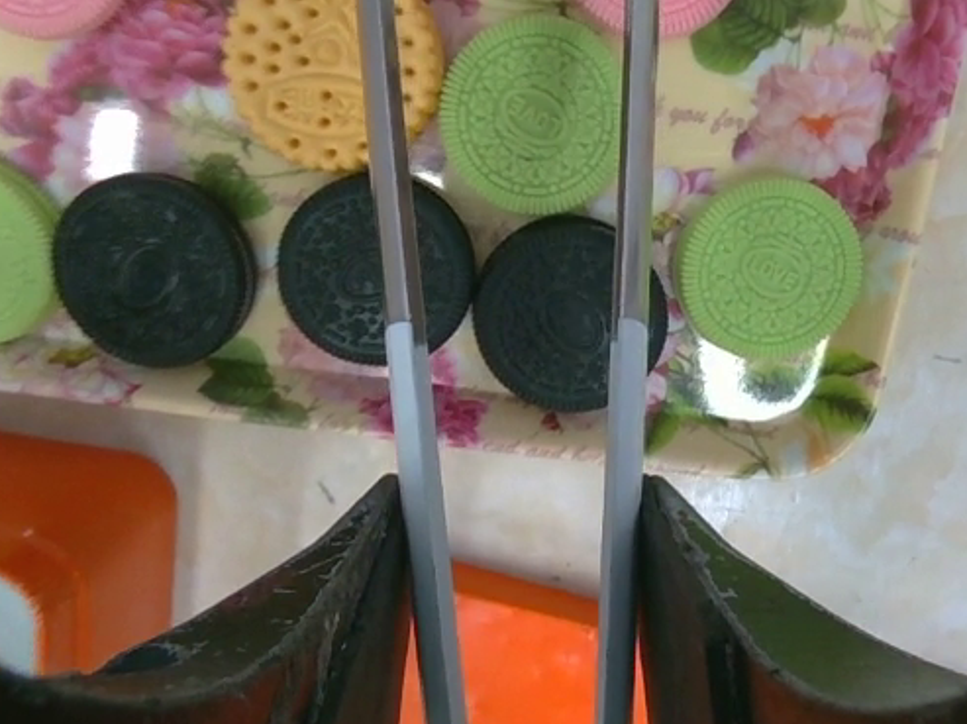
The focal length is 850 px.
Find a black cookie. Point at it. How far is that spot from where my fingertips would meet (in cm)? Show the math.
Where the fingertips would meet: pixel (529, 492), depth ≈ 14.9 cm
Black cookie: pixel (548, 271), depth ≈ 19.7 cm
Ahead = object depth - fingertip depth = 19.7 - 14.9 = 4.8 cm
Right of the fingertips ≈ 0.3 cm
Down from the fingertips ≈ -4.4 cm
Straight-line distance = sqrt(ahead^2 + right^2 + down^2) = sqrt(4.8^2 + 0.3^2 + (-4.4)^2) = 6.5 cm
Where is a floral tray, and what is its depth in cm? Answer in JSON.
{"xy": [809, 89], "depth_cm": 20.0}
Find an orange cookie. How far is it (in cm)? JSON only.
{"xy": [293, 36], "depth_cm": 18.4}
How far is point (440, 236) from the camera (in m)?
0.20
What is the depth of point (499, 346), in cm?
20.3
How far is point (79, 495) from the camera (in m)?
0.20
